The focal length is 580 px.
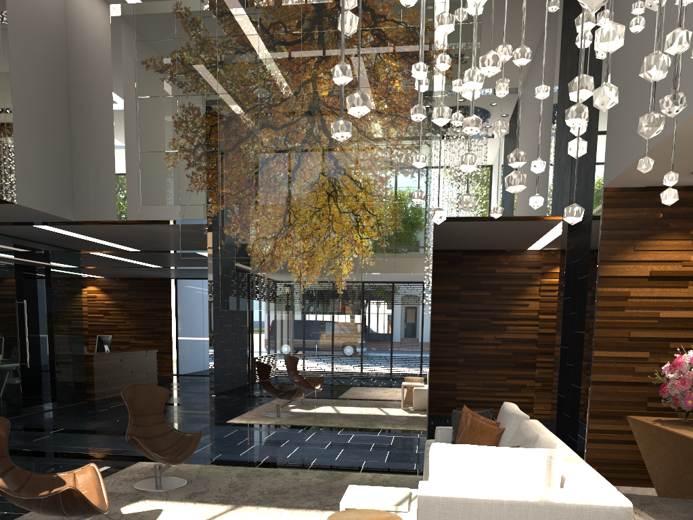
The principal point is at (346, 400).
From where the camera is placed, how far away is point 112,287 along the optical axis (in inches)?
664

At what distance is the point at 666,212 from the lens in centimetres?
529

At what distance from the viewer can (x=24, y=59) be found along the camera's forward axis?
6.54m

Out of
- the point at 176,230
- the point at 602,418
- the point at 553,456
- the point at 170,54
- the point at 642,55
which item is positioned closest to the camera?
the point at 553,456

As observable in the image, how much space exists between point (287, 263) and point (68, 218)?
127 inches

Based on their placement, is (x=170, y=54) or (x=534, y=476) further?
(x=170, y=54)

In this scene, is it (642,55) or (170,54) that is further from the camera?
(170,54)

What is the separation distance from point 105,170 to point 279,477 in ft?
15.4

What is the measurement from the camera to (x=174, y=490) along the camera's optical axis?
527cm

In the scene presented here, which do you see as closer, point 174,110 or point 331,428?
point 174,110

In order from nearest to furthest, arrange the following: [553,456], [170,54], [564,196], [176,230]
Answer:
[553,456]
[170,54]
[564,196]
[176,230]

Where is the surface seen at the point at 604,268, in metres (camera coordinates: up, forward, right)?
(1.23, 5.43, 2.40)

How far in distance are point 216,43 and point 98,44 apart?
84.2 inches

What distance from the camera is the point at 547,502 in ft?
9.37

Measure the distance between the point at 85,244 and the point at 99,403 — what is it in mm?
2920

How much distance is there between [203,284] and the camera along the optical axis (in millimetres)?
16791

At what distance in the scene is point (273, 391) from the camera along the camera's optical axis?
24.4 ft

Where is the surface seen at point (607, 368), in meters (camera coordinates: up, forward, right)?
(0.30, 5.53, 2.47)

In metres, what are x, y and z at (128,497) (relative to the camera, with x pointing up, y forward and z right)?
(-0.84, 5.04, -1.88)

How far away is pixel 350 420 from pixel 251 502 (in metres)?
2.61

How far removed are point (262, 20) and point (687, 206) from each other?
15.0ft

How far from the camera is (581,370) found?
589cm

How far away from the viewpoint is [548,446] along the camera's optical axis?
140 inches
